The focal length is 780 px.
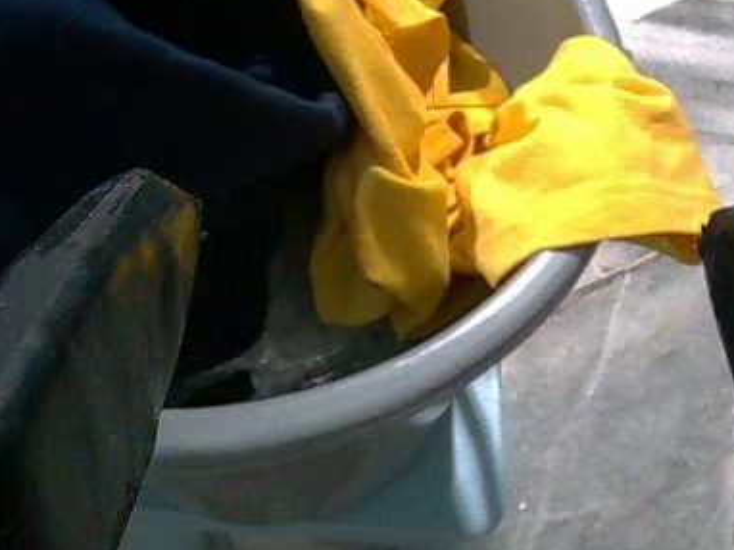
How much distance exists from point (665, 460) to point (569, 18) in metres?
0.611

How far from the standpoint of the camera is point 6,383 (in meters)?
0.063

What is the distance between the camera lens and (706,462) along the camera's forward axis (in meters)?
0.814

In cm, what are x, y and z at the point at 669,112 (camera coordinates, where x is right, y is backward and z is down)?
(11.1, -27.7, -5.9)

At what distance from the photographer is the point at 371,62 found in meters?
0.284

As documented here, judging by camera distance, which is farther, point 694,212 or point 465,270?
point 465,270

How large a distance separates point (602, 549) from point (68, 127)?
706 mm

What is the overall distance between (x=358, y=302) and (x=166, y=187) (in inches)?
8.20

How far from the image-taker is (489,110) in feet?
1.251

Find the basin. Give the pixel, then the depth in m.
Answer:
(548, 12), 0.342 m

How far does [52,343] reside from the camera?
66mm

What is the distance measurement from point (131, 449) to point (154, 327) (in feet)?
0.045

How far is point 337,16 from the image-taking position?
0.891ft

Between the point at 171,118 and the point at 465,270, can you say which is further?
the point at 465,270

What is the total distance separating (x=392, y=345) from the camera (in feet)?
1.037

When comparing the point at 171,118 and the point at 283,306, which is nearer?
the point at 171,118

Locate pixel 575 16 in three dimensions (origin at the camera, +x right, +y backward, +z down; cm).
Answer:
(9.0, -32.6, -11.2)

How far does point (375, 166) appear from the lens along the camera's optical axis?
0.285 meters
